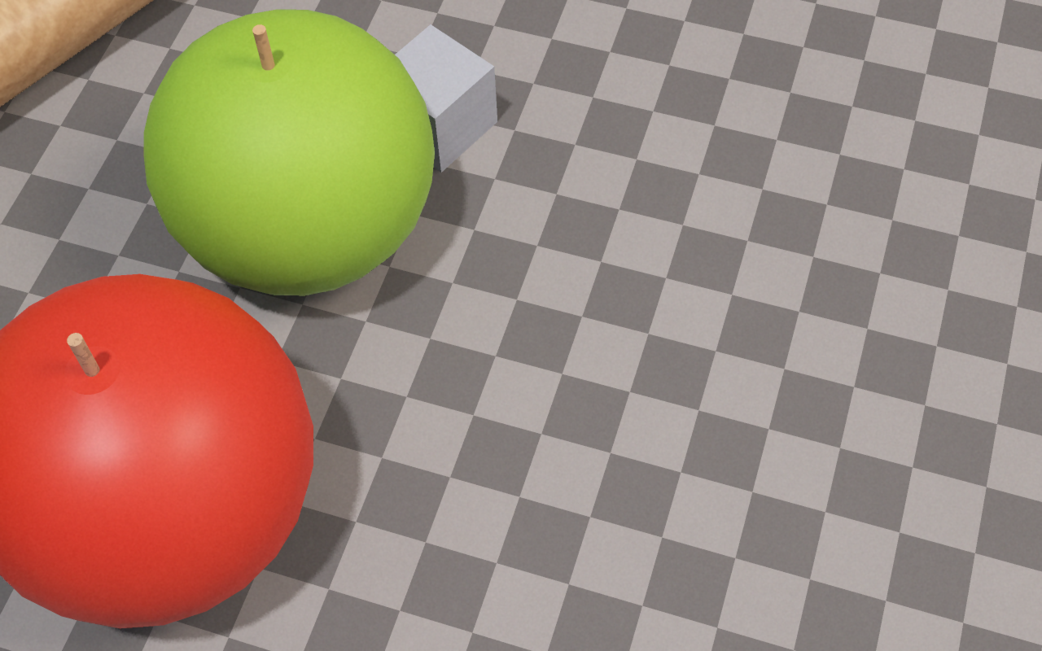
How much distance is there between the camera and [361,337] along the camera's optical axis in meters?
0.315

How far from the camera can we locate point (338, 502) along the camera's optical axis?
0.295m

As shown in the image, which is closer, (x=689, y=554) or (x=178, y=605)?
(x=178, y=605)

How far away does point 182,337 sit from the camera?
0.818 ft

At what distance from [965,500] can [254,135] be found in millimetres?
158

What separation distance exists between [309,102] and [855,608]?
143mm

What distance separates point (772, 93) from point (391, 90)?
0.103 m

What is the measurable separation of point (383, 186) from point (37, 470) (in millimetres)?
88

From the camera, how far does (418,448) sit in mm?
300

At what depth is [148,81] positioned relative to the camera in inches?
13.90

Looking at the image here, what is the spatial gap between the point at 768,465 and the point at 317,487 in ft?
0.303

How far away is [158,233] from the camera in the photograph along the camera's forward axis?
33.0 cm

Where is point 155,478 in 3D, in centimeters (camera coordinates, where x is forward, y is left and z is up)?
(23.9, 6.0, -2.5)

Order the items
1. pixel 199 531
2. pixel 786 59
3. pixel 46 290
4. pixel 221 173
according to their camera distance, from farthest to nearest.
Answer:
pixel 786 59 → pixel 46 290 → pixel 221 173 → pixel 199 531

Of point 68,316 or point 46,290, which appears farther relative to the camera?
point 46,290

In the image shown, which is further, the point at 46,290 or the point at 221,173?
the point at 46,290

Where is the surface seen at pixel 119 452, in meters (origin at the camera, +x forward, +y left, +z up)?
(0.238, 0.066, -0.021)

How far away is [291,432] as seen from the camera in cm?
25.8

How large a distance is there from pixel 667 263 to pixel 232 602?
0.389ft

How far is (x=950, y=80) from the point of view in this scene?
348 mm

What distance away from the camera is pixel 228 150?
27.8cm

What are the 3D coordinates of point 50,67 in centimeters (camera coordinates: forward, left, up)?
(34.5, 11.2, 6.1)

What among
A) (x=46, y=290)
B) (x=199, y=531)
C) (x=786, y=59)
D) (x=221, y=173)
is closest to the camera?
(x=199, y=531)
